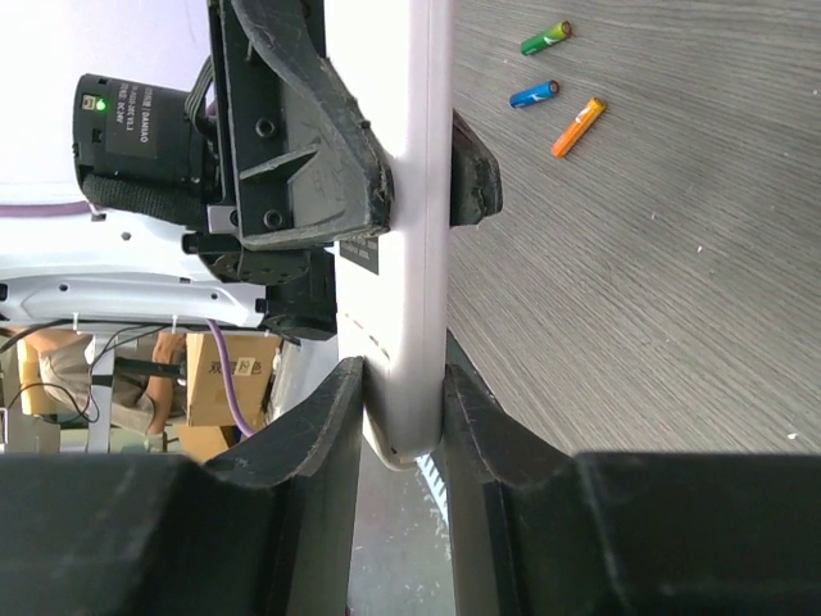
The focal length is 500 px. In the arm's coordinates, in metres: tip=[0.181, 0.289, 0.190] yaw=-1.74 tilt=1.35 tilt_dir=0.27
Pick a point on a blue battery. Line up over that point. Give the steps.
Blue battery: pixel (545, 90)
Spot straight below the gripper: (739, 385)
Offset right in the image ≈ -0.092 m
Offset up in the image ≈ 0.203 m
Image right, in the arm's axes = (cos(yaw), sin(yaw)) = (cos(-1.74), sin(-1.74)) = (-0.168, -0.986)
Image up, in the arm's axes = (-sin(yaw), cos(yaw)) = (0.986, -0.168)
Move = offset right × image right + offset up × image up = -0.092 × (-0.168, -0.986) + 0.203 × (0.986, -0.168) = (0.216, 0.057) m
New position = tip + move = (0.181, 0.289) + (0.216, 0.057) = (0.397, 0.346) m
Distance to move = √(0.216² + 0.057²) = 0.223 m
Lined up before moving (within 0.02 m)? 0.223 ≥ 0.02, so no
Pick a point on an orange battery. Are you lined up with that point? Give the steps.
Orange battery: pixel (594, 108)
Spot straight below the gripper: (739, 385)
Offset right in the image ≈ -0.054 m
Offset up in the image ≈ 0.169 m
Image right, in the arm's axes = (cos(yaw), sin(yaw)) = (cos(-1.74), sin(-1.74)) = (-0.168, -0.986)
Image up, in the arm's axes = (-sin(yaw), cos(yaw)) = (0.986, -0.168)
Move = offset right × image right + offset up × image up = -0.054 × (-0.168, -0.986) + 0.169 × (0.986, -0.168) = (0.176, 0.025) m
New position = tip + move = (0.181, 0.289) + (0.176, 0.025) = (0.357, 0.314) m
Distance to move = √(0.176² + 0.025²) = 0.178 m
Lined up (within 0.02 m)? 0.178 ≥ 0.02, so no
